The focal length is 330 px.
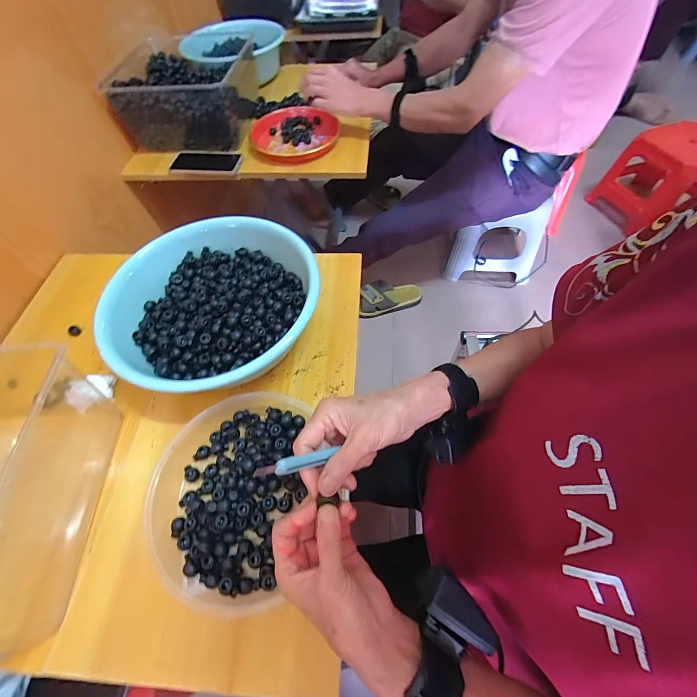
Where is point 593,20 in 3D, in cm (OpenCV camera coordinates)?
(42.4, -56.8, 57.3)

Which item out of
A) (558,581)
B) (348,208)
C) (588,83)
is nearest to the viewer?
(558,581)

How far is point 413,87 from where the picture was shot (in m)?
0.934

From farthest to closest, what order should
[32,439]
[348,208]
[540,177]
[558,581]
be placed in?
[348,208] → [540,177] → [32,439] → [558,581]

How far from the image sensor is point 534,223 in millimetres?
1002

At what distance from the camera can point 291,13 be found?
1.110m

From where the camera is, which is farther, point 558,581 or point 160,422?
point 160,422

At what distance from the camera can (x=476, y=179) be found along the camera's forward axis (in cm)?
84.7

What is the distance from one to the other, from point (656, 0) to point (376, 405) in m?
0.893

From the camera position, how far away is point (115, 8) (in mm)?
1065

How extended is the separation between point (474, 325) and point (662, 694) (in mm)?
1090

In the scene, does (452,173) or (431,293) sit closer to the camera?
(452,173)

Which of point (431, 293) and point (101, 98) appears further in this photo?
point (431, 293)

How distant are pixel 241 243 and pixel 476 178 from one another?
64.0cm

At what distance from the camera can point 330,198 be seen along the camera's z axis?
133.3 cm

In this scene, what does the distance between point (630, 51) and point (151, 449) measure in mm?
1089

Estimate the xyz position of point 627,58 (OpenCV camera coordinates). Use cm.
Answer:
(54.4, -56.5, 64.5)

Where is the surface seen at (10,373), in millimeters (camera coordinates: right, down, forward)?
(-509, 37, 498)

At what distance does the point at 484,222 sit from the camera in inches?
37.03

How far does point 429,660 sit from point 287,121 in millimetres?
991

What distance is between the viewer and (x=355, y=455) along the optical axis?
26.6 centimetres

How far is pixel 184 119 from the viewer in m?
0.738

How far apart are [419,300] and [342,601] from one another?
98.5 cm
